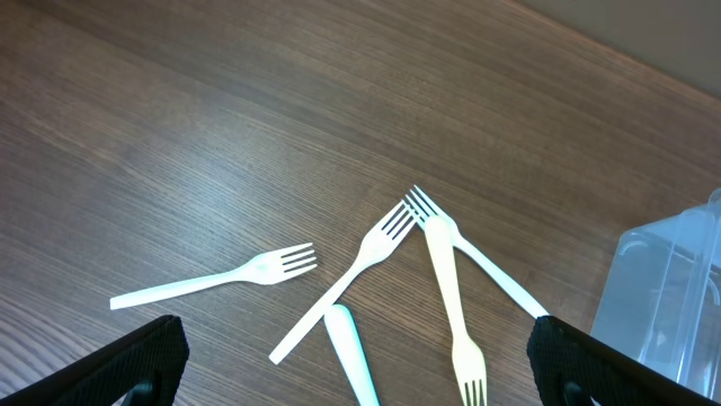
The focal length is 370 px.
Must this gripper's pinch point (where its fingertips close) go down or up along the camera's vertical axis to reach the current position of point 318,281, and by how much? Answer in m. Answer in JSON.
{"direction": "down", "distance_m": 0.032}

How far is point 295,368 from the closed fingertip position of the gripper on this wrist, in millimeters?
226

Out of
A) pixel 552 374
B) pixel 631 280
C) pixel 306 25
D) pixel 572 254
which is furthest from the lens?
pixel 306 25

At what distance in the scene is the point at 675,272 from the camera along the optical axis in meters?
0.266

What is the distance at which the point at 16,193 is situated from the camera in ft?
1.014

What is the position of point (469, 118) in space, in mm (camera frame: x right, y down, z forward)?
(110, -87, 373)

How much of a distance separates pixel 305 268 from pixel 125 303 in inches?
5.77

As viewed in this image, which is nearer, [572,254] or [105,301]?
[105,301]

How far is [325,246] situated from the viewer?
32.2 cm

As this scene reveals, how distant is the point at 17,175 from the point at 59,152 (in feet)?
0.119

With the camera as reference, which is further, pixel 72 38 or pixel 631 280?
pixel 72 38

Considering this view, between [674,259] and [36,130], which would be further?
[36,130]

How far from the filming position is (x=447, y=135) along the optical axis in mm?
365

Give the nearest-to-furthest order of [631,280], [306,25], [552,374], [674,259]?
1. [552,374]
2. [674,259]
3. [631,280]
4. [306,25]

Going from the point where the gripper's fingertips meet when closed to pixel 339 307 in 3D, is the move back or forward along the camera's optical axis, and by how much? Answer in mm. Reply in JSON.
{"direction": "forward", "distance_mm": 207}

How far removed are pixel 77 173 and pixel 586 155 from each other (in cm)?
48.6

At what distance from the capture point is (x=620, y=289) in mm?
318

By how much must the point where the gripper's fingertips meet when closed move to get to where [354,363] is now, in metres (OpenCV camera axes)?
(-0.004, 0.093, 0.195)

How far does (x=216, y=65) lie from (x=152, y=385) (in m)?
0.346

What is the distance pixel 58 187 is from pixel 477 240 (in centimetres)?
37.3

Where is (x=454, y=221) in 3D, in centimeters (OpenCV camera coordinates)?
(8.7, 1.6, 33.9)

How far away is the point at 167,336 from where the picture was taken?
0.284 feet

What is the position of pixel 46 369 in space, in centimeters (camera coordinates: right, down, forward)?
(-23.9, 12.6, 27.5)

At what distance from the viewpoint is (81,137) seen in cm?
32.8

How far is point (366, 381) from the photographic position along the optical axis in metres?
0.287

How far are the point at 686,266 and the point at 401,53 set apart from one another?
30.7cm

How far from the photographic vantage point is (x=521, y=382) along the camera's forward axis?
30.5 cm
